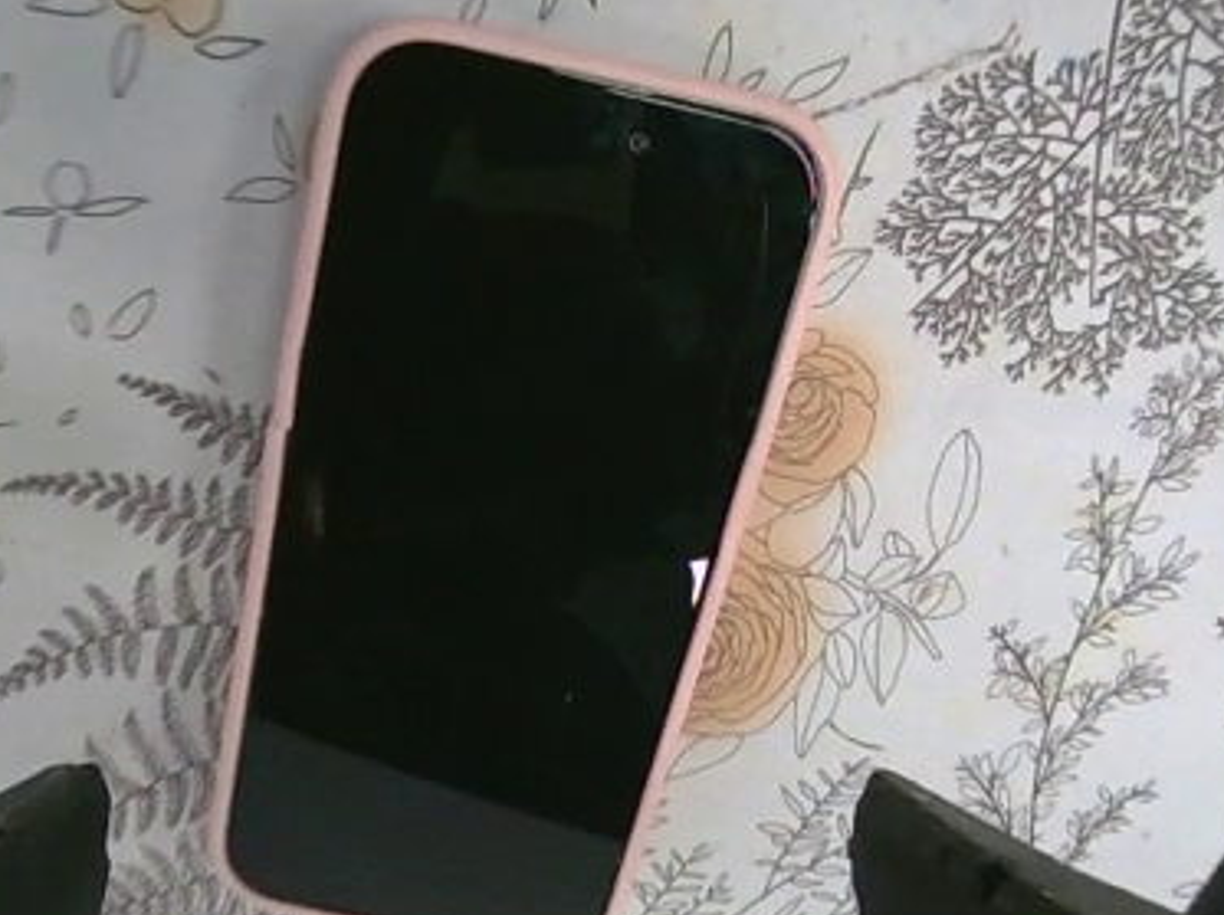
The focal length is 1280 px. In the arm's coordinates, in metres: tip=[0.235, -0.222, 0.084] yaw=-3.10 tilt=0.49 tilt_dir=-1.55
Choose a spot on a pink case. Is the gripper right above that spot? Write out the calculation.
Pink case: pixel (690, 90)
Where the gripper would land: (471, 607)
Offset right in the picture ≈ 0.030 m
Offset up in the picture ≈ 0.079 m
Picture right, in the arm's axes = (cos(yaw), sin(yaw)) = (cos(-3.10), sin(-3.10)) = (-0.999, -0.042)
Picture up, in the arm's axes = (-sin(yaw), cos(yaw)) = (0.042, -0.999)
Move = offset right * picture right + offset up * picture up = 0.030 * (-0.999, -0.042) + 0.079 * (0.042, -0.999) = (-0.027, -0.080) m
New position = tip + move = (0.235, -0.222) + (-0.027, -0.080) = (0.208, -0.302) m
Distance to move = sqrt((-0.027)^2 + (-0.080)^2) = 0.084 m
Lined up (within 0.02 m)? 0.084 >= 0.02, so no
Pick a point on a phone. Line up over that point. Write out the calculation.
Phone: pixel (552, 277)
Where the gripper would land: (471, 607)
Offset right in the picture ≈ 0.011 m
Offset up in the picture ≈ 0.054 m
Picture right, in the arm's axes = (cos(yaw), sin(yaw)) = (cos(-3.10), sin(-3.10)) = (-0.999, -0.042)
Picture up, in the arm's axes = (-sin(yaw), cos(yaw)) = (0.042, -0.999)
Move = offset right * picture right + offset up * picture up = 0.011 * (-0.999, -0.042) + 0.054 * (0.042, -0.999) = (-0.009, -0.054) m
New position = tip + move = (0.235, -0.222) + (-0.009, -0.054) = (0.226, -0.276) m
Distance to move = sqrt((-0.009)^2 + (-0.054)^2) = 0.055 m
Lined up to begin with (within 0.02 m)? 0.055 >= 0.02, so no
